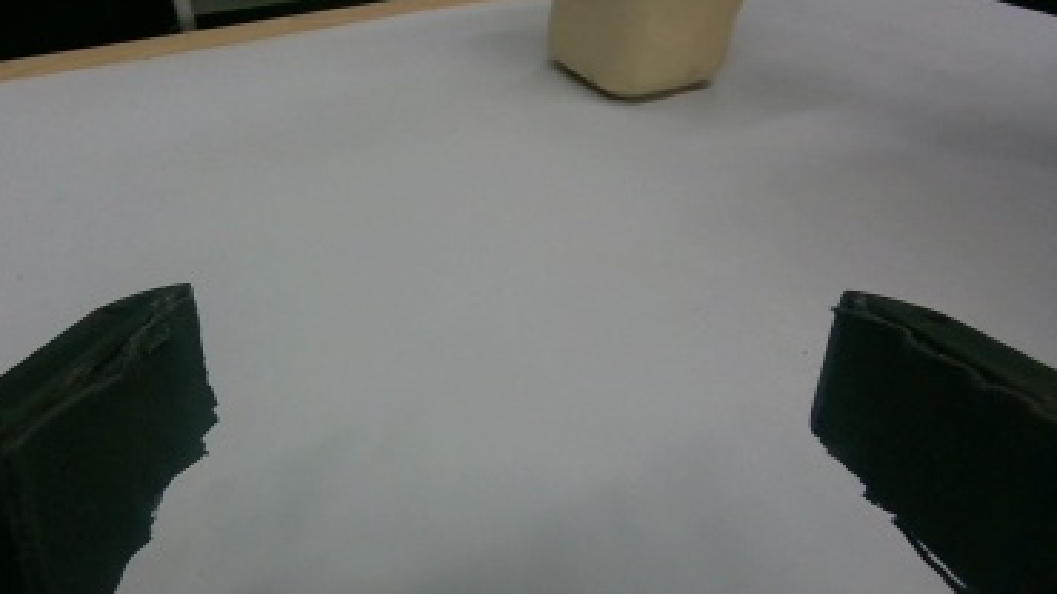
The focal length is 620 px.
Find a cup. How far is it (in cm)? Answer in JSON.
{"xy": [652, 12], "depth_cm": 30.2}
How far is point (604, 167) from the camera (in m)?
0.288
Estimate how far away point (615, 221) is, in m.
0.255
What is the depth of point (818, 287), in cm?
22.6
